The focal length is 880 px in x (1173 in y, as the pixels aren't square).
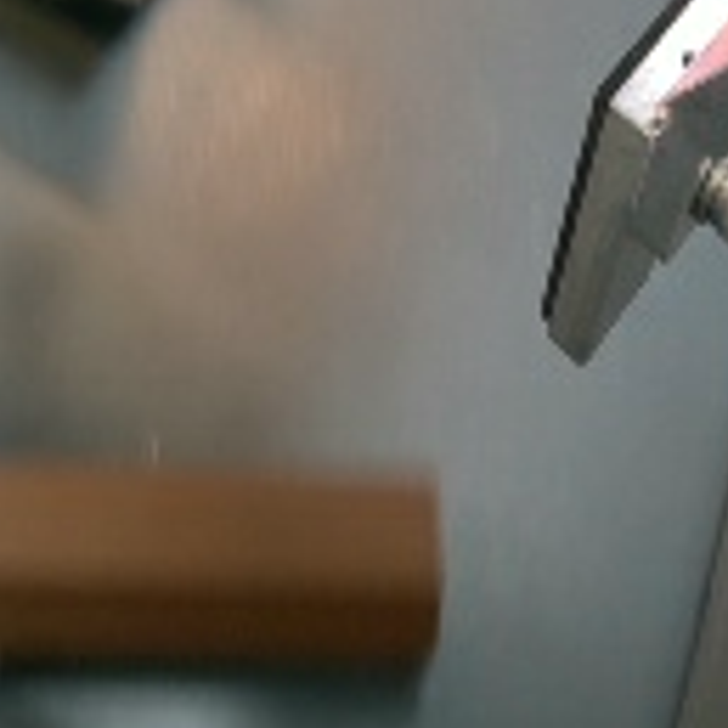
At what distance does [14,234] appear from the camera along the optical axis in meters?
0.25

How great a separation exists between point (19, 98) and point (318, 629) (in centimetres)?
16.0

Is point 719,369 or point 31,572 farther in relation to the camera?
point 719,369

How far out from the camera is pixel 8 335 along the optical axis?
0.771 ft

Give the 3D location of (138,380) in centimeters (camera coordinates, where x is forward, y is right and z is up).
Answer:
(23.2, -6.0, -0.3)

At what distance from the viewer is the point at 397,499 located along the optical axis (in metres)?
0.19

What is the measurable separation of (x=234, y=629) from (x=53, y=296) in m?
0.10

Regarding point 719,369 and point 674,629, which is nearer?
point 674,629

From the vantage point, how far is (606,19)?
0.961 feet

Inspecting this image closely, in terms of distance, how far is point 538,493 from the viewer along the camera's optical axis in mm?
228

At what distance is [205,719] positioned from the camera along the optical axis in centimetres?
20.2

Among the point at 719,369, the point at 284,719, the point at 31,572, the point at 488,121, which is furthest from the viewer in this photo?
the point at 488,121

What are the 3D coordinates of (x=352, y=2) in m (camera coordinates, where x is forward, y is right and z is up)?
(0.290, -0.004, 0.091)

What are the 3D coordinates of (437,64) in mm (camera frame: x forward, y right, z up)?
(281, 24, 73)

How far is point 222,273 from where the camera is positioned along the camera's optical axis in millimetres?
246

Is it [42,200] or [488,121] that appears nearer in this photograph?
[42,200]

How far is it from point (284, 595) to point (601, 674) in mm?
78

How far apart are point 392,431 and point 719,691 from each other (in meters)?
0.09

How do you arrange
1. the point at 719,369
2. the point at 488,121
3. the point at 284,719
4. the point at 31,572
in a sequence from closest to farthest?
the point at 31,572, the point at 284,719, the point at 719,369, the point at 488,121

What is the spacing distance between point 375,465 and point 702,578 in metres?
0.08

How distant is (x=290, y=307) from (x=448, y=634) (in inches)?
3.06

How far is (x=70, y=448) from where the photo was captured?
0.22 meters

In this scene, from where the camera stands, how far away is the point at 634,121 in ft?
0.35
